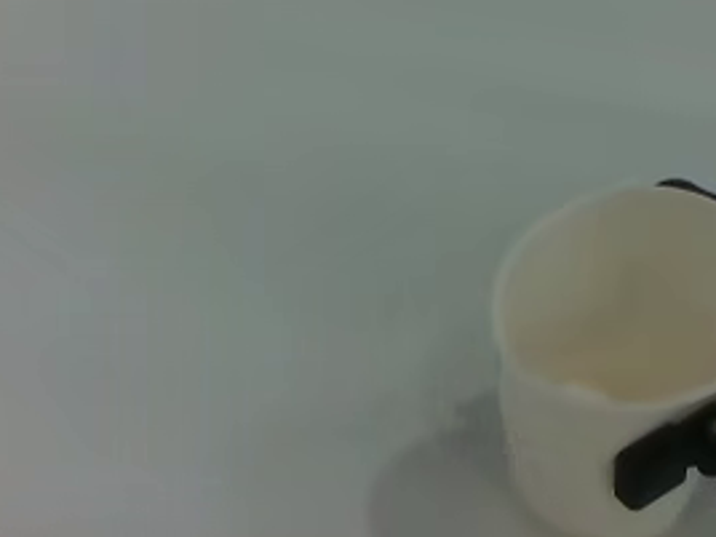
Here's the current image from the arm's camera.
please estimate depth for the cup at (637, 362)
Measure in cm. 45.1 cm
From this vantage point, how far off is the point at (118, 372) (cm)? 49.4 cm
Tell me the distance from the viewpoint to the point at (102, 442). Measure in cm. 46.8 cm
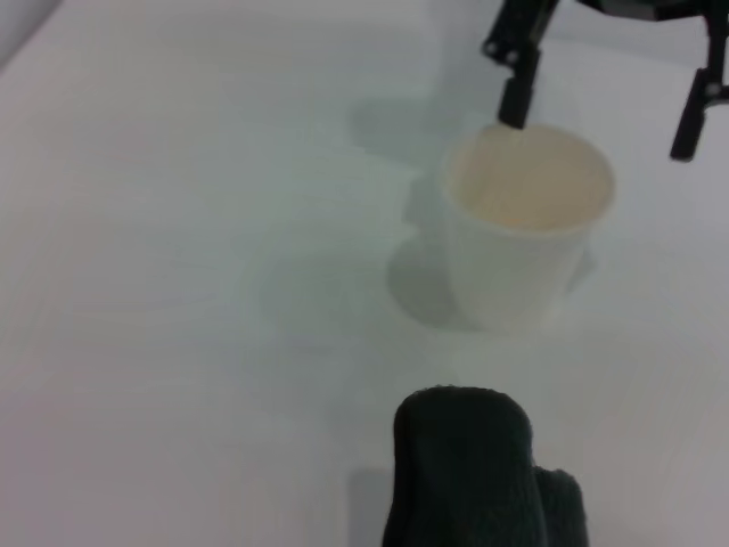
please estimate depth for the point at (476, 324)
Measure in cm. 33.8 cm
From this vantage point, how far off is the point at (436, 325) (cm)? 33.8 cm
Tell me the distance from the viewpoint to the point at (418, 76). Measure in cm. 46.9 cm
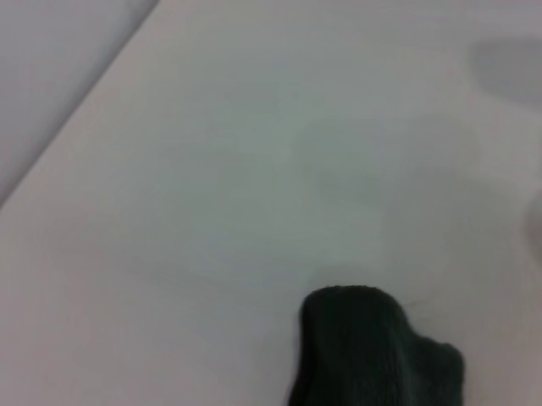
please estimate depth for the point at (233, 241)
Measure in cm. 27.7 cm
From this vantage point, how far off is the point at (434, 172) (cm)? 28.3 cm
Tell me the distance from the viewpoint to the point at (250, 341). Measure in cm. 24.5 cm
